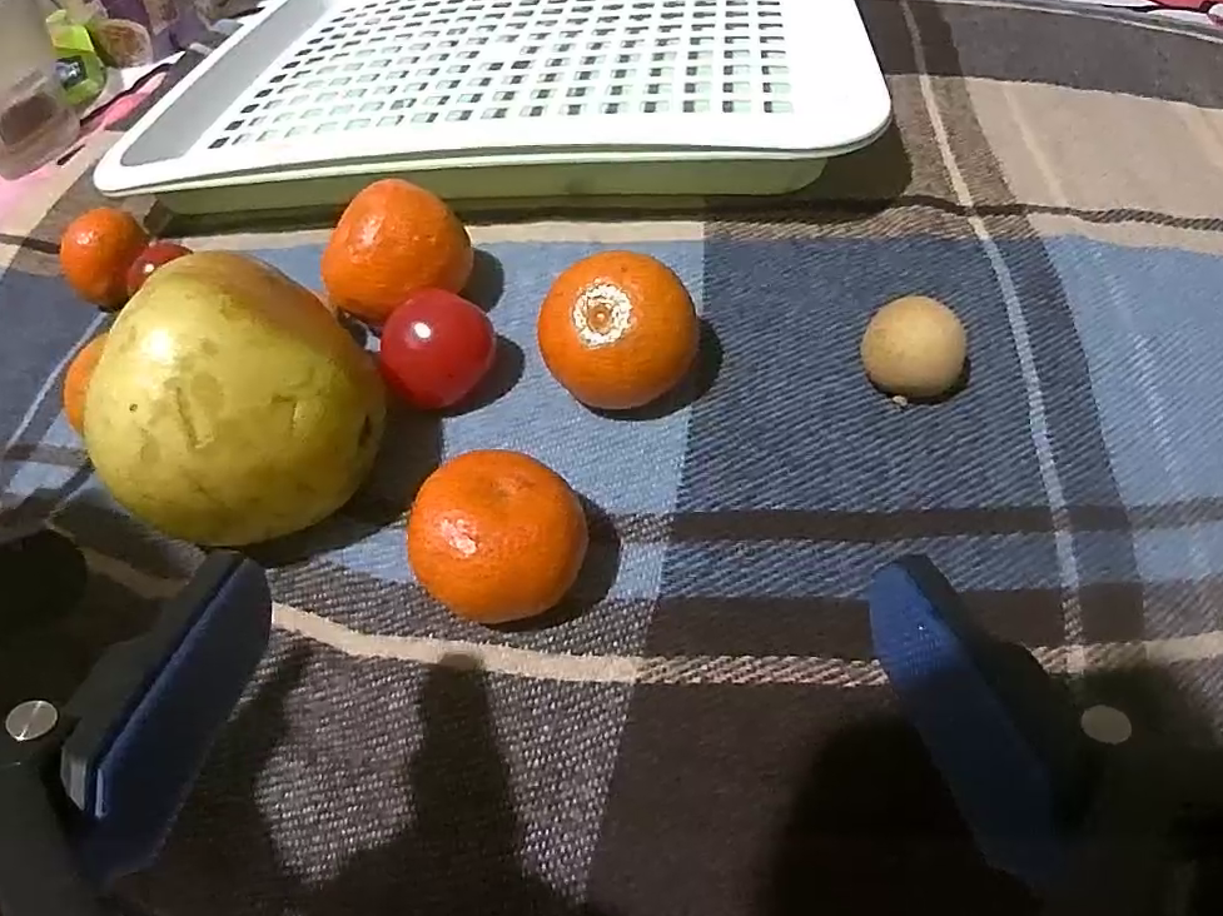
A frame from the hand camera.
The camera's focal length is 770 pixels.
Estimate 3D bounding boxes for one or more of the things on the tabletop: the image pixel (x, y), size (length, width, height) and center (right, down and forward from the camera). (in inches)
- small beige longan: [914, 347], [1.0, 0.7, 0.8], [3.0, -0.9, 7.2] in

